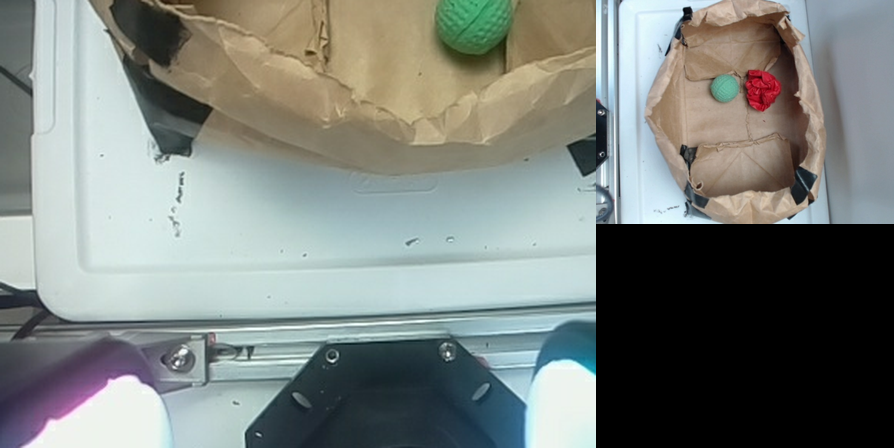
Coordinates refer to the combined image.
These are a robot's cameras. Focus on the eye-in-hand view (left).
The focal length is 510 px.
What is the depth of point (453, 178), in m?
0.28
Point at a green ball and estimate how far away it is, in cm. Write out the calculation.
Pixel: (477, 14)
Opposite edges: (434, 16), (512, 16)
Apparent span = 512 − 434 = 78 px
Actual span ≈ 3.9 cm
Depth = focal length × actual span ÷ apparent span = 510 × 3.9 ÷ 78 = 25.5 cm
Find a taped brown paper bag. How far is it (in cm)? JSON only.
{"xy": [305, 77], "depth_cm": 15.9}
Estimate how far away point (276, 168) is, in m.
0.29
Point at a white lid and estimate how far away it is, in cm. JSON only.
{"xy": [382, 230], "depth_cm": 28.2}
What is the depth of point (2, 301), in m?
0.29
